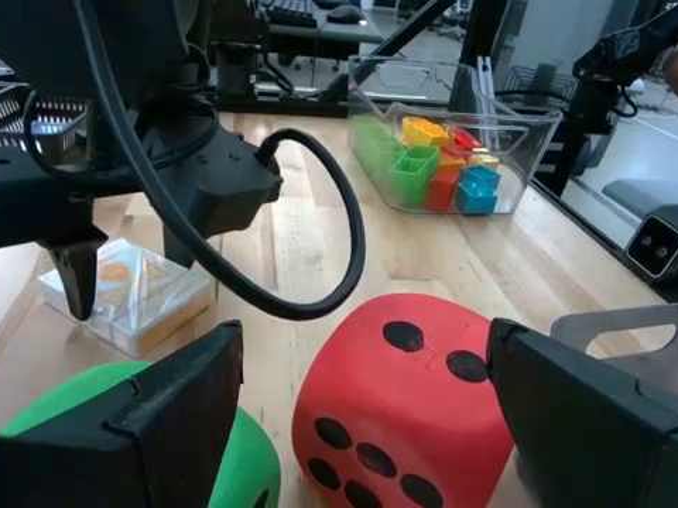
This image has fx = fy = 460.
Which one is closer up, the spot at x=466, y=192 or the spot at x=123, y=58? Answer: the spot at x=123, y=58
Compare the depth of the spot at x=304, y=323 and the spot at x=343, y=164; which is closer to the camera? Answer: the spot at x=304, y=323
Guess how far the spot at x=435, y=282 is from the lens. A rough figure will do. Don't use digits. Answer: thirty-seven centimetres
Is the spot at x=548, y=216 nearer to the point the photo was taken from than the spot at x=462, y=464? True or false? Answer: false
